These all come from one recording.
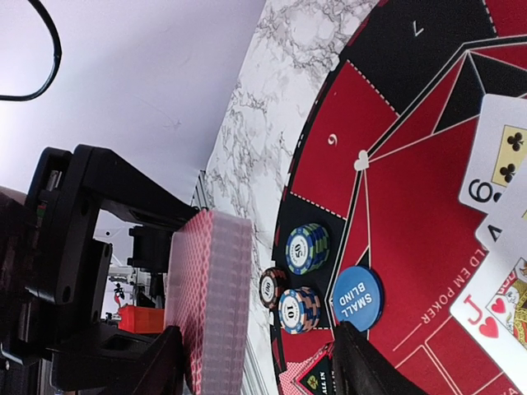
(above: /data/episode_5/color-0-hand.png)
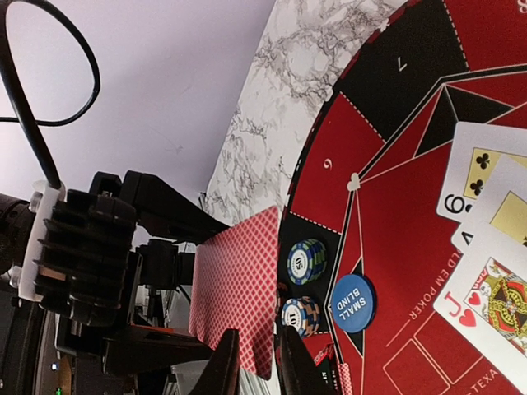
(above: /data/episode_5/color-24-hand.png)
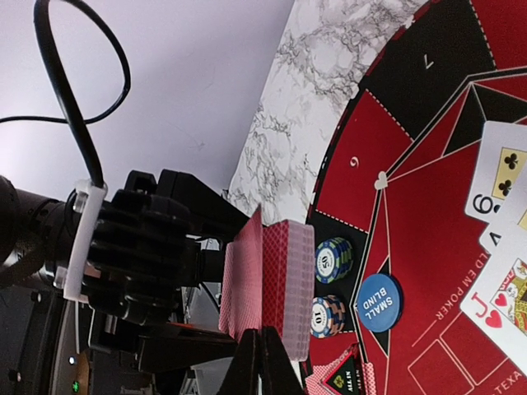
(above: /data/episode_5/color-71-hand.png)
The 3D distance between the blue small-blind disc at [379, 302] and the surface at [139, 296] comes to twenty centimetres.
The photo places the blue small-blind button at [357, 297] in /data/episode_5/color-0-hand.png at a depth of eighteen centimetres.
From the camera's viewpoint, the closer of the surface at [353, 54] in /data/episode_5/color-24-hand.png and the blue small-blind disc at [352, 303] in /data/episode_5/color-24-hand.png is the blue small-blind disc at [352, 303] in /data/episode_5/color-24-hand.png.
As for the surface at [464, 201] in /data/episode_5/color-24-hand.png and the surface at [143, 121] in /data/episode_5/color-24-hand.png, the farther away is the surface at [143, 121] in /data/episode_5/color-24-hand.png.
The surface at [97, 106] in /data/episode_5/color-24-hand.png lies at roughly fifty centimetres from the camera.
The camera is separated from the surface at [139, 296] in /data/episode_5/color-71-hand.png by six centimetres.
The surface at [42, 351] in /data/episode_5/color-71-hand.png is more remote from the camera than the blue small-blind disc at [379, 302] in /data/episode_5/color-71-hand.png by two hundred eighty centimetres.
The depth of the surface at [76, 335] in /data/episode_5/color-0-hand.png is eleven centimetres.
